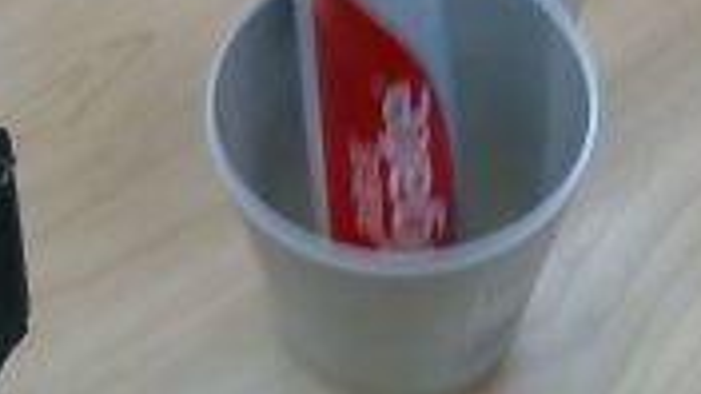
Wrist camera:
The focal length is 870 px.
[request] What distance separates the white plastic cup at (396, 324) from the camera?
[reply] It's about 17.6 cm away.
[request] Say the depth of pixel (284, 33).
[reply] 18.4 cm or so.
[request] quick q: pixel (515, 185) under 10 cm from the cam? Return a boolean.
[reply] False
